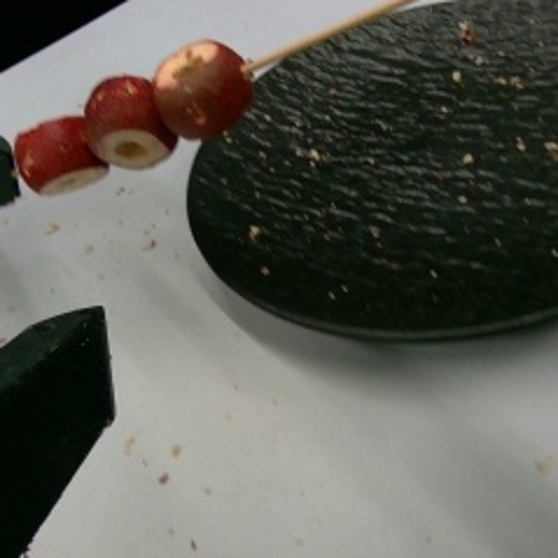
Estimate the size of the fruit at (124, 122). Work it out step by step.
Actual size ≈ 2.9 cm
Opposite edges: (104, 80), (145, 166)
Apparent size = √((145 − 104)² + (166 − 80)²) = 95 px
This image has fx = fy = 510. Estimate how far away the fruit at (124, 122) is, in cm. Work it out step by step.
Depth = focal length × actual size / apparent size = 510 × 2.9 / 95 = 15.6 cm
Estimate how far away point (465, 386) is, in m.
0.158
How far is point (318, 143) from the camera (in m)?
0.241
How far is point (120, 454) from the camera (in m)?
0.176
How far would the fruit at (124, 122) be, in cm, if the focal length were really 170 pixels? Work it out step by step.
Depth = focal length × actual size / apparent size = 170 × 2.9 / 95 = 5.2 cm
